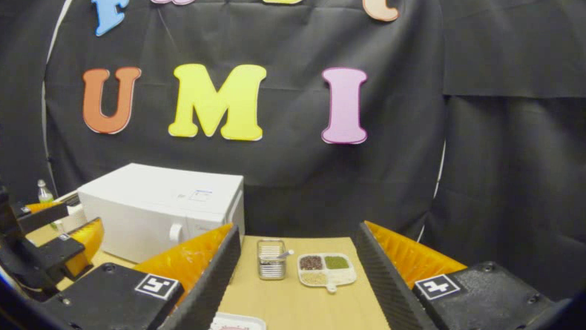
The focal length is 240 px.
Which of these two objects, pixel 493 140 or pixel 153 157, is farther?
pixel 153 157

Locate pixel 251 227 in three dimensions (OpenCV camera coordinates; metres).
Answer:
(-0.165, 0.290, 0.927)

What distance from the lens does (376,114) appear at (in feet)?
2.78

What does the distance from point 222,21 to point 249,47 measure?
17.9 cm

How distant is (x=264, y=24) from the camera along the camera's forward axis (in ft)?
2.46

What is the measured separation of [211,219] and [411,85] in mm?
883

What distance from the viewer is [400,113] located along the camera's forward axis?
0.85 meters

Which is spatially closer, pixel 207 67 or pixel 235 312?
pixel 235 312

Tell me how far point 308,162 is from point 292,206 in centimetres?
20.5

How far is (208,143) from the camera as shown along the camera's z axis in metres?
0.85

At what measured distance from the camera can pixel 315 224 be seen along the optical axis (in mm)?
936

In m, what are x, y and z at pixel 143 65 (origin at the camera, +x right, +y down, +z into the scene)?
(-0.583, -0.414, 0.706)

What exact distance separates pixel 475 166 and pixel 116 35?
150.0 centimetres

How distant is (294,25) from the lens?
760 millimetres

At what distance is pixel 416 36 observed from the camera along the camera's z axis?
76.9 centimetres

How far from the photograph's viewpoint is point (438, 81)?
0.81 m

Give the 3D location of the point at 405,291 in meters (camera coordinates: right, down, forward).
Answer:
(0.045, 0.061, 0.076)

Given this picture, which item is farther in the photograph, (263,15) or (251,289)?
(263,15)

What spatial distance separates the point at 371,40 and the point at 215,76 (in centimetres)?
63.4

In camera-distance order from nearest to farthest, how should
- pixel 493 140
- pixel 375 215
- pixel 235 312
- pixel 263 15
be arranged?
pixel 235 312, pixel 493 140, pixel 263 15, pixel 375 215

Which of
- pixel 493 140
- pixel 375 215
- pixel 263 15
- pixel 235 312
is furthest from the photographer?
pixel 375 215

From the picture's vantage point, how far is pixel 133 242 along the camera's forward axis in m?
0.49

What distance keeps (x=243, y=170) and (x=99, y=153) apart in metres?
0.64
